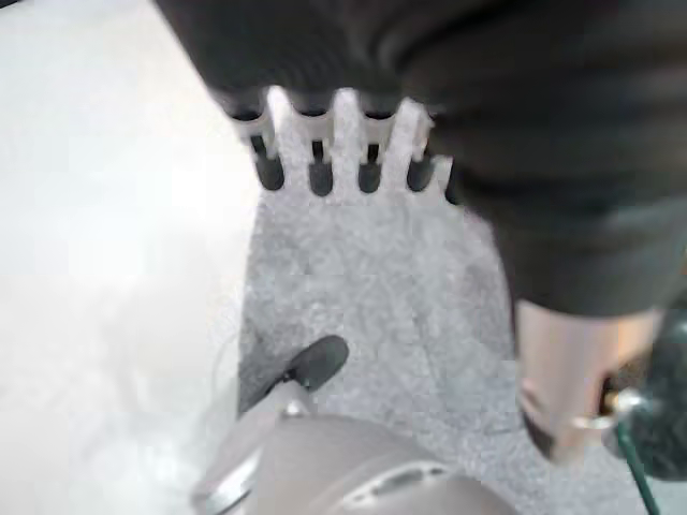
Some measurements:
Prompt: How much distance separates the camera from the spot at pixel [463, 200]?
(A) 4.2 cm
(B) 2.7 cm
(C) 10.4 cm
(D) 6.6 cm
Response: (D)

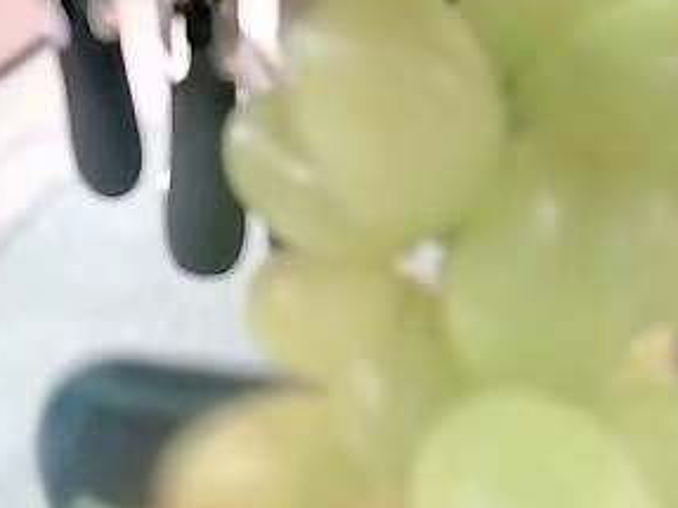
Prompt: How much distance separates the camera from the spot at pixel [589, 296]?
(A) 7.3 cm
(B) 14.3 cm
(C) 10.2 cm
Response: (C)

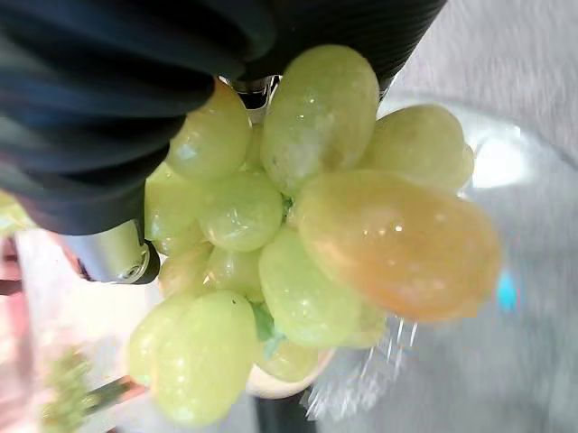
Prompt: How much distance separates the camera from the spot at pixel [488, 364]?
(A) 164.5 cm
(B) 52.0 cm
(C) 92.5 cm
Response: (B)

